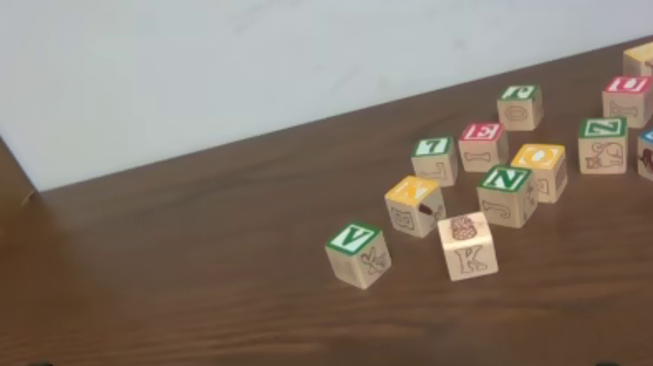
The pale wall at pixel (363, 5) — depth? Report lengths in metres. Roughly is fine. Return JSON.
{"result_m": 0.57}
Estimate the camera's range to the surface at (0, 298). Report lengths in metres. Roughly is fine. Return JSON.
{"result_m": 0.51}
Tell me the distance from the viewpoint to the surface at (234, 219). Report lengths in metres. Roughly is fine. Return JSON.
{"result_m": 0.50}
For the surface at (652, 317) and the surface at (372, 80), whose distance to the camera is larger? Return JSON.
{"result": "surface at (372, 80)"}
